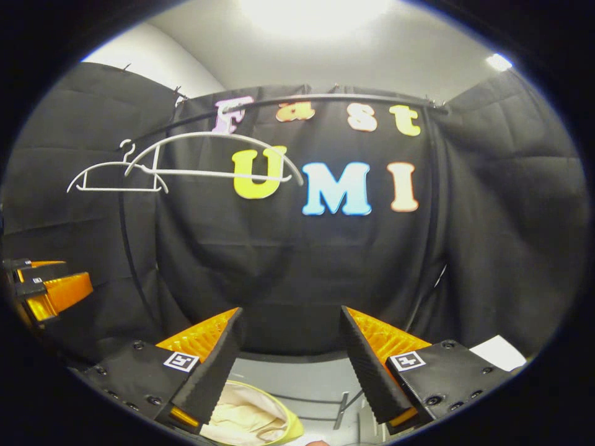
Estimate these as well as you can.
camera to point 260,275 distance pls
94.7 centimeters from the camera.

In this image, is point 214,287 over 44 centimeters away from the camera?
Yes

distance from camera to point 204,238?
That's 95.3 centimeters.

